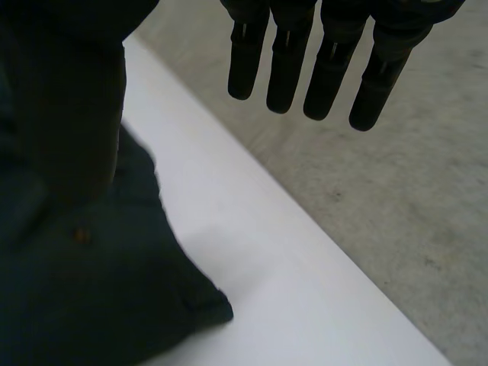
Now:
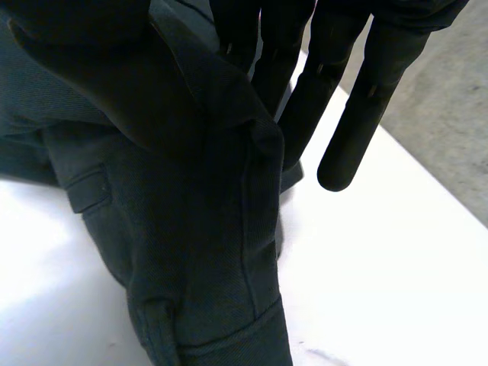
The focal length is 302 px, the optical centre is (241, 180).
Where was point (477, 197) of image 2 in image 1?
[332, 222]
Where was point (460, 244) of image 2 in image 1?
[309, 265]
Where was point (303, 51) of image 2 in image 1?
[188, 89]
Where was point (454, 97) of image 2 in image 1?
[309, 137]
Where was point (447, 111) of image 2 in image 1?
[306, 148]
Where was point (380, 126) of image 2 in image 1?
[255, 160]
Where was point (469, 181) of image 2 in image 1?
[325, 208]
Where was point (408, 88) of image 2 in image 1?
[275, 127]
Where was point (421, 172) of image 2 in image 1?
[286, 202]
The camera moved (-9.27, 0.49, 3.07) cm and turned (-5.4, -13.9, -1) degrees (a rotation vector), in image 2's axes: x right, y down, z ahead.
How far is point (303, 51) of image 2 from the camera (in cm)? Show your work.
Match in image 1: (188, 89)
Lens distortion: small
Corrected for the turn = (188, 89) rotated by (5.4, 13.9, 1) degrees = (263, 58)
Parallax in x = 263 - 303 = -40 px
Pixels from centre = 263 - 241 = 22 px
Depth = (focal length · move right - pixels from centre · move ahead) / parallax = (302 · (-9.27) - 22 · 3.07) / (-40) = (-2799.54 - 67.54) / (-40) = -2867.08 / (-40) = 71.7 cm
